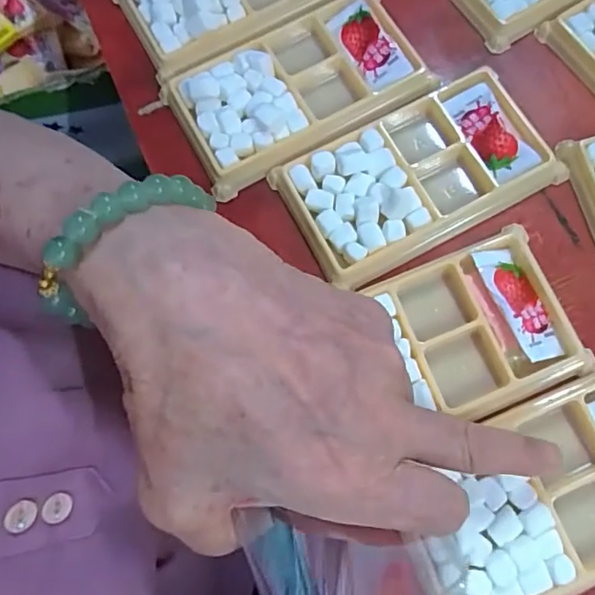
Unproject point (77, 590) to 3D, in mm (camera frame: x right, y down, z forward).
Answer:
(-90, 124, 256)

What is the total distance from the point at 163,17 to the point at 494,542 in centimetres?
32.2

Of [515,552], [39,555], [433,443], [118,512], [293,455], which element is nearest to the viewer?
[293,455]

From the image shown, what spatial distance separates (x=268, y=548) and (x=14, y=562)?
119 millimetres

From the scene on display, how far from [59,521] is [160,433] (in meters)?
0.130

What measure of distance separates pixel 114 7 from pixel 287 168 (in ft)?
0.532

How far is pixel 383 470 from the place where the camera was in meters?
0.172

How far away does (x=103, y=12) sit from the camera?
0.351 metres

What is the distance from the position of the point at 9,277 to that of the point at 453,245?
205mm

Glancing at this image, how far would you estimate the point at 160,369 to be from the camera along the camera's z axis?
0.166 meters

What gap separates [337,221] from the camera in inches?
10.72

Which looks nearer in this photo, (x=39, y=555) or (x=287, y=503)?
(x=287, y=503)

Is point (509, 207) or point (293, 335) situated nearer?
point (293, 335)

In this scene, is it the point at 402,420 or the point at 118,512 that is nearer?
the point at 402,420

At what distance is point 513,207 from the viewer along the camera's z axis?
268 millimetres

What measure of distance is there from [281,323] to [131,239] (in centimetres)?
5.3

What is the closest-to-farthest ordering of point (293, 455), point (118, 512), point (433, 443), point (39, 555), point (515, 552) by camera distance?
point (293, 455) < point (433, 443) < point (515, 552) < point (39, 555) < point (118, 512)

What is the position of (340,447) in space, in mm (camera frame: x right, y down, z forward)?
(14, 45, 168)

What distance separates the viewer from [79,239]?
0.585 ft

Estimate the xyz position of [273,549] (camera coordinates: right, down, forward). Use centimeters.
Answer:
(-0.6, 8.4, 19.0)

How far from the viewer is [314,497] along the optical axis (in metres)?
0.170

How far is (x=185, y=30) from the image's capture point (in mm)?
315

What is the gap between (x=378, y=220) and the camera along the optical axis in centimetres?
26.9
